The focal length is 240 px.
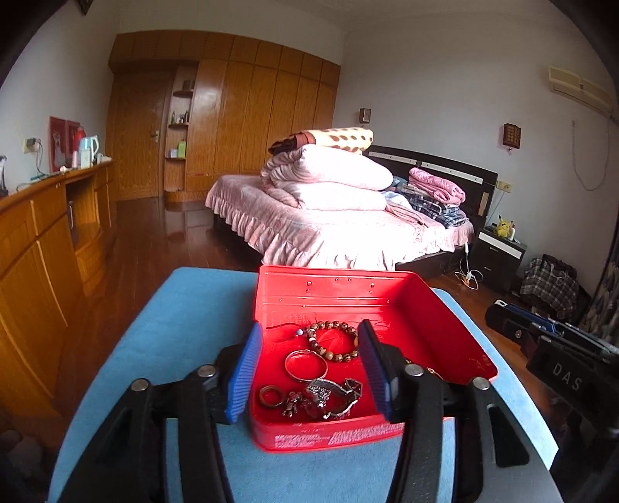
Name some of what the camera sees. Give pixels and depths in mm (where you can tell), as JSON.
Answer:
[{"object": "small brown ring", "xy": [271, 397]}, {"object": "silver metal-link wristwatch", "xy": [333, 393], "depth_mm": 215}, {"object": "brown wooden bead bracelet", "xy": [334, 341]}, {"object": "shallow red rectangular tin box", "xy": [341, 306], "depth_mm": 362}, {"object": "plain silver bangle", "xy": [306, 365]}, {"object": "blue-covered tabletop", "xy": [186, 310], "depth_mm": 303}]

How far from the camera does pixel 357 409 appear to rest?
20.4 cm

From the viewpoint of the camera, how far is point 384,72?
2439 mm

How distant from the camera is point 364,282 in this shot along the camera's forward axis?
0.355m

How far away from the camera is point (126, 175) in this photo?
255.0 cm

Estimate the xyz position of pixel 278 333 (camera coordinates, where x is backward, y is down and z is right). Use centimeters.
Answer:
(-29.1, 8.8, -3.9)

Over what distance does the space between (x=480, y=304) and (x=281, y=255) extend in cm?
150.5

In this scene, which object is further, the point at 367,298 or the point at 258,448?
the point at 367,298

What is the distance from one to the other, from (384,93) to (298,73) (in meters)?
1.342

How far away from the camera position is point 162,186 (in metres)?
2.933

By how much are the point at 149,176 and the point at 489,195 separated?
14.131 feet

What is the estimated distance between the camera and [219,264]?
5.130 ft

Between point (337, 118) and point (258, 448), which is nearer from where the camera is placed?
point (258, 448)

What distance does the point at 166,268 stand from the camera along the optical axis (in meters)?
1.379

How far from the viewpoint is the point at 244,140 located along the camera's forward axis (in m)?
2.911

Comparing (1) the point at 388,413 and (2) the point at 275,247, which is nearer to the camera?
(1) the point at 388,413

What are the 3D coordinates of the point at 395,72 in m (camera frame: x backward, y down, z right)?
(-2.305, -2.611, 1.170)

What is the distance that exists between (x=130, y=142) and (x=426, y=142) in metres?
3.980
